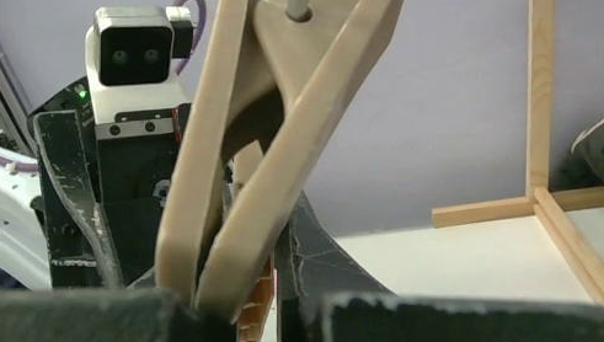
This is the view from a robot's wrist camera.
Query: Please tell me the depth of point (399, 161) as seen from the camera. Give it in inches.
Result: 30.4 in
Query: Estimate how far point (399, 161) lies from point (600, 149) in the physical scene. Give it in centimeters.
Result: 24.8 cm
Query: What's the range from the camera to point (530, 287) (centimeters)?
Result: 62.9 cm
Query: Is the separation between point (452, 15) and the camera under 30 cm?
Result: nope
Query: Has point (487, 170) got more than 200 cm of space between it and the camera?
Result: nope
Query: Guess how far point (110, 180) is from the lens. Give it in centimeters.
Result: 28.3 cm
